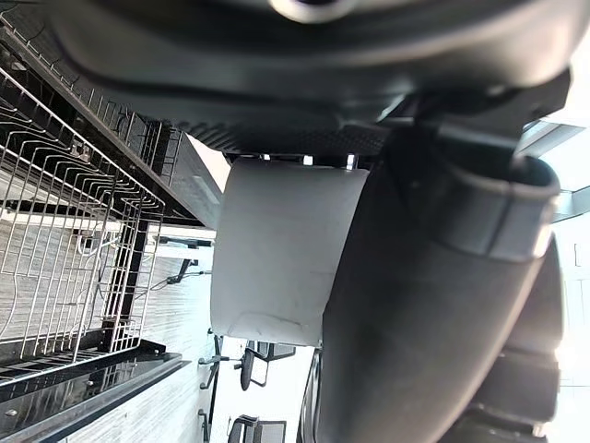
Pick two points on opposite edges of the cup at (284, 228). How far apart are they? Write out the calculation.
Real size ≈ 5.8 cm
Opposite edges: (258, 341), (300, 164)
Size in pixels = √((300 − 258)² + (341 − 164)²) = 182 px
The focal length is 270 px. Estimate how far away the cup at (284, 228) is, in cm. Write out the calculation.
Distance from the camera = focal length × real size ÷ size in pixels = 270 × 5.8 ÷ 182 = 8.6 cm
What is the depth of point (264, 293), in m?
0.082
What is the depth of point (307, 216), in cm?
8.2
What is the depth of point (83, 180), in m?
0.465
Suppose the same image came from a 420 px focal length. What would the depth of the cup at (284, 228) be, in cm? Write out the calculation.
Distance from the camera = focal length × real size ÷ size in pixels = 420 × 5.8 ÷ 182 = 13.4 cm
